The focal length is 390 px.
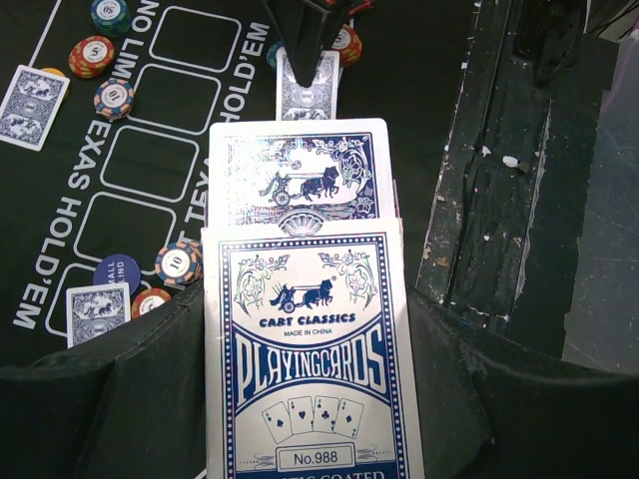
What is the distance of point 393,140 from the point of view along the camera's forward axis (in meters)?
0.42

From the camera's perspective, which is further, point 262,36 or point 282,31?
point 262,36

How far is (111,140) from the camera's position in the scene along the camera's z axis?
0.42 meters

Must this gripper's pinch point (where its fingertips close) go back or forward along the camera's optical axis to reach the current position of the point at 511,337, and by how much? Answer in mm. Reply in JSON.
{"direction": "forward", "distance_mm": 236}

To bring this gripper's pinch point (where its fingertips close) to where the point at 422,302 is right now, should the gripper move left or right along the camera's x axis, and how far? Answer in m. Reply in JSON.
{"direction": "right", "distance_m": 0.035}

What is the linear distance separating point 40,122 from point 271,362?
466 mm

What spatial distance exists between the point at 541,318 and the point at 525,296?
1.03 inches

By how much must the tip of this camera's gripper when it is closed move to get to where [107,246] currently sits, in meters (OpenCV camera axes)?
(-0.209, -0.014, 0.250)

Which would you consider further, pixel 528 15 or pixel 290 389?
pixel 528 15

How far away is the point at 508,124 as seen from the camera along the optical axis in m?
0.43

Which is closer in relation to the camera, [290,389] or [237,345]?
[237,345]

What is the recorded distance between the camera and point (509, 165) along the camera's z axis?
0.42 m

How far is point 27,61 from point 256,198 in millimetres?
475

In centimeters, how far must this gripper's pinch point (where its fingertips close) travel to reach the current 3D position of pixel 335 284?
2.9

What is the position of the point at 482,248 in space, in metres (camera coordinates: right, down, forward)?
(0.178, 0.007, 0.406)

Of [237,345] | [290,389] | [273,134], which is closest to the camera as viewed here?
[237,345]

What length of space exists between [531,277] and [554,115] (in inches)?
7.40

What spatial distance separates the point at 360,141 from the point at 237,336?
0.266ft

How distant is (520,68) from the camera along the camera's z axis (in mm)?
447

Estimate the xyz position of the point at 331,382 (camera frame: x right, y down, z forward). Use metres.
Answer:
(0.006, 0.042, 0.116)

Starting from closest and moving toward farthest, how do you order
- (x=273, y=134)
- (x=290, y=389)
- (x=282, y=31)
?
(x=290, y=389), (x=273, y=134), (x=282, y=31)

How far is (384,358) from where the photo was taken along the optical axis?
0.256 ft

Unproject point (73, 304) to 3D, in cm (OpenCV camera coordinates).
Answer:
(-23.8, 6.2, 38.6)

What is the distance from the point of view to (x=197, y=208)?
1.338 ft

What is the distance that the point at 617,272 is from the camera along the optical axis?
398 mm

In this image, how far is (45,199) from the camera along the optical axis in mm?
409

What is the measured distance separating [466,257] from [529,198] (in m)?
0.10
